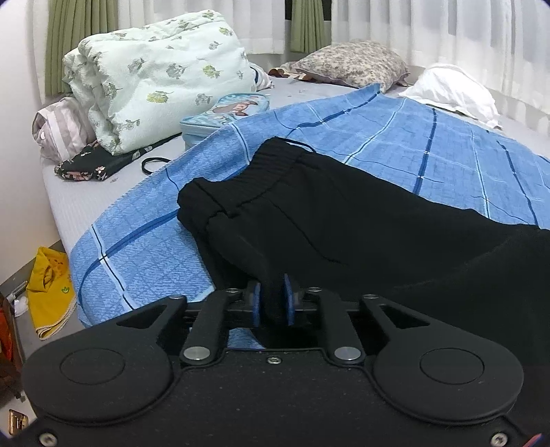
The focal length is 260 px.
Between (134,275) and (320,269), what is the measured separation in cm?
14.6

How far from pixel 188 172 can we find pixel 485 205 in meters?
0.390

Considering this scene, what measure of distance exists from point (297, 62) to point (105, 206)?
1069 mm

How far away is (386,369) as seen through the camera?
0.164 feet

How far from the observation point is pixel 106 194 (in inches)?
12.21

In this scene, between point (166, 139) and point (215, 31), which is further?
point (215, 31)

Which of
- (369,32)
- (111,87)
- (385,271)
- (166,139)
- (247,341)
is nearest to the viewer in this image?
(247,341)

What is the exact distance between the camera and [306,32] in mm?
1387

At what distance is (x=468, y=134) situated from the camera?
0.477m

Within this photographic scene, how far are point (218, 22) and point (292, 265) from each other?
2.441ft

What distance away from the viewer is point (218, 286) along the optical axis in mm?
173

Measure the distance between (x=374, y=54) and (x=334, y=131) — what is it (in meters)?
0.908

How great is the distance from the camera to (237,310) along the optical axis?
0.091 meters

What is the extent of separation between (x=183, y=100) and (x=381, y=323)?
51.4cm

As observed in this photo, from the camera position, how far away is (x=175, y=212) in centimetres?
25.3

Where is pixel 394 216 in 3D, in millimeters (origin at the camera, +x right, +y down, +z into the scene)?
(108, 1, 214)

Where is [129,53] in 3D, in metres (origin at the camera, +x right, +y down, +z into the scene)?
(-0.291, -0.327, 0.381)

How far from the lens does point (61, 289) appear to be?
0.726 meters

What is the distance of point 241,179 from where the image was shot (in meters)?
0.247

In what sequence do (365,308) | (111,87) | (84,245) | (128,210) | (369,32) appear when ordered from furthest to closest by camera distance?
1. (369,32)
2. (111,87)
3. (128,210)
4. (84,245)
5. (365,308)

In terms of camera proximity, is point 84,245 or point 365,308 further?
point 84,245

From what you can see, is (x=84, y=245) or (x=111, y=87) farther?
(x=111, y=87)

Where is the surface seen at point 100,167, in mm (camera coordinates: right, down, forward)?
(-280, -77, 342)
